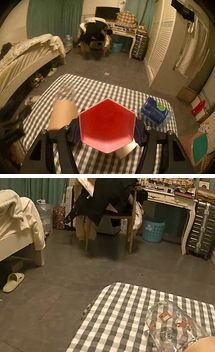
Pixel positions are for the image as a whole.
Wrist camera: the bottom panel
true distance pixel (200,222) to pixel (147,181): 0.85 m.
true distance pixel (70,328) to pixel (109,324): 0.74 m.
true distance pixel (77,232) to pixel (82,336): 1.84 m.
pixel (147,181) depth: 2.23 m.
measured depth of pixel (70,328): 0.95 m.
camera depth of pixel (77,232): 2.01 m.
viewer distance to pixel (109,324): 0.28 m.
